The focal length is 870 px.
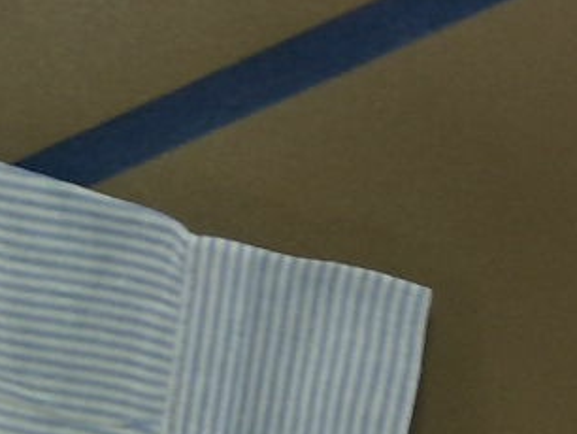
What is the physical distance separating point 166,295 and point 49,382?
0.092 ft

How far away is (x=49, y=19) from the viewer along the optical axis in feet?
0.541

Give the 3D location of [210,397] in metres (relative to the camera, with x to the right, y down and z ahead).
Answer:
(-0.014, 0.033, 0.159)

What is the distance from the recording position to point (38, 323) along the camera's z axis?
0.523ft

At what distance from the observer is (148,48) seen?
0.166 meters

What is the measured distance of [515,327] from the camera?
0.168 meters

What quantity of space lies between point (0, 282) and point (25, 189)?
1.8 cm

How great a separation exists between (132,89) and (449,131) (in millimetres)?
60

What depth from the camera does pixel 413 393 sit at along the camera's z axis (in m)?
0.163

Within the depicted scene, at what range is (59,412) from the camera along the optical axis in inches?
6.25

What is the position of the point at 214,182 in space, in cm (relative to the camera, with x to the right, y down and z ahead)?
(-1.4, -0.7, 16.5)

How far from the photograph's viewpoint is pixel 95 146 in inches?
6.46

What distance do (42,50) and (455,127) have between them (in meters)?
0.079

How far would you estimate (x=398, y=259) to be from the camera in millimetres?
167

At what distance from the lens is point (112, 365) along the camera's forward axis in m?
0.159

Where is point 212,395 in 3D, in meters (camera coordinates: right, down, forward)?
(-0.014, 0.033, 0.159)

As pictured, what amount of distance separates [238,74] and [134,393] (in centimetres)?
6.3
